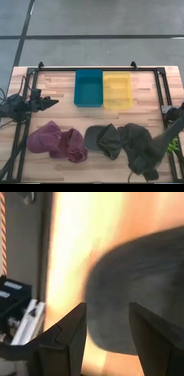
1. What is the depth gap between the gripper fingertips and the hat at (178, 279), along the approach direction only (cm)? Round it.
6 cm.
2. Does the hat at (178, 279) lie left or right of the jaws?
Right.
